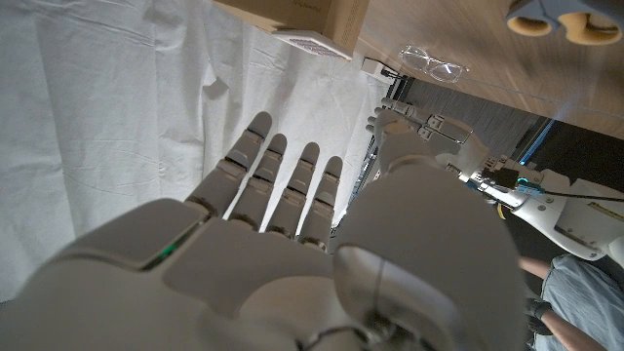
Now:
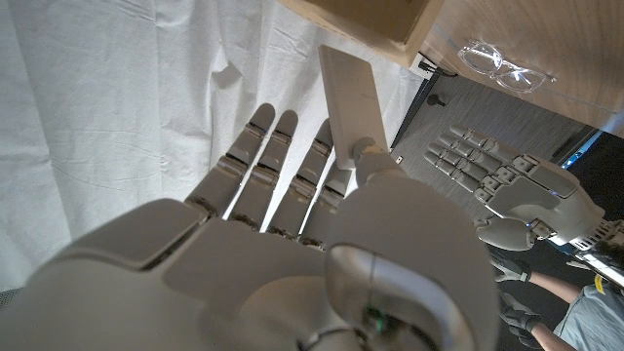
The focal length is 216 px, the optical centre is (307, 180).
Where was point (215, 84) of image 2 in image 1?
[206, 96]
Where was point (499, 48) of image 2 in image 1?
[425, 49]
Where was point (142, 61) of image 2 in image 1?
[144, 79]
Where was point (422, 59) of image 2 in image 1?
[383, 67]
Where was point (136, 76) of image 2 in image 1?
[139, 92]
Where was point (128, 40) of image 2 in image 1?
[132, 62]
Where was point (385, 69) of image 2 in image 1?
[354, 78]
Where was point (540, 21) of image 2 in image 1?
[432, 25]
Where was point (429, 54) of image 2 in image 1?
[389, 63]
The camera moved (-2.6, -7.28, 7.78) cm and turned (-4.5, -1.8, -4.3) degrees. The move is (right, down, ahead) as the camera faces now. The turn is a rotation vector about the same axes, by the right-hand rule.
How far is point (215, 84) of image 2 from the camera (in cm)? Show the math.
Same point in image 1: (206, 96)
Lens distortion: small, but non-square pixels can throw off triangulation
Estimated depth ≈ 50.6 cm
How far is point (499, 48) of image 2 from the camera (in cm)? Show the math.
Same point in image 1: (425, 49)
Lens distortion: small, but non-square pixels can throw off triangulation
Estimated depth ≈ 33.9 cm
